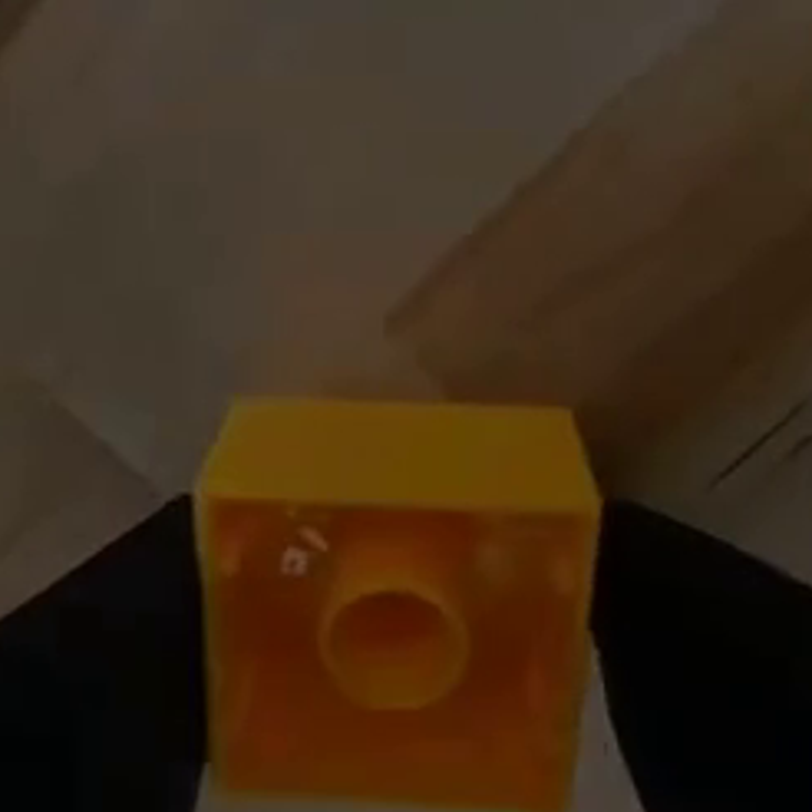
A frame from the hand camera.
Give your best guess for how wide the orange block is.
3.1cm.
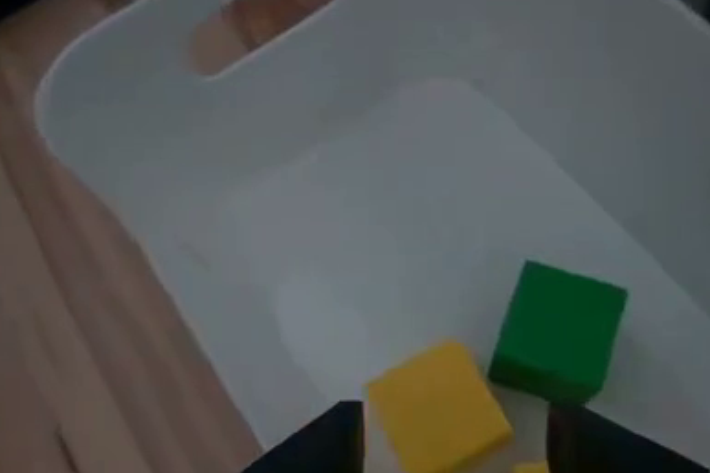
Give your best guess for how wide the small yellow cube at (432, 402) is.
3.0cm.
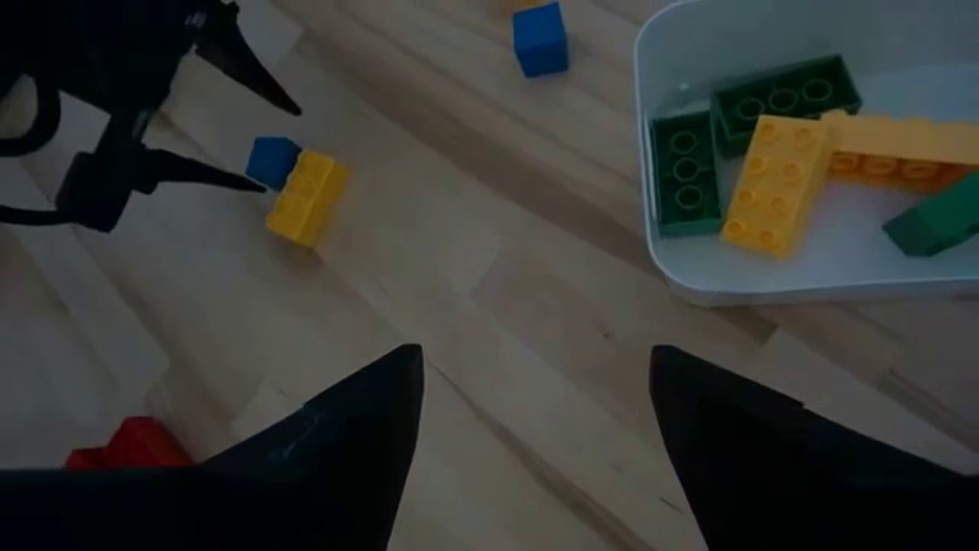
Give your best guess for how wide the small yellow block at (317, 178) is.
3.4cm.
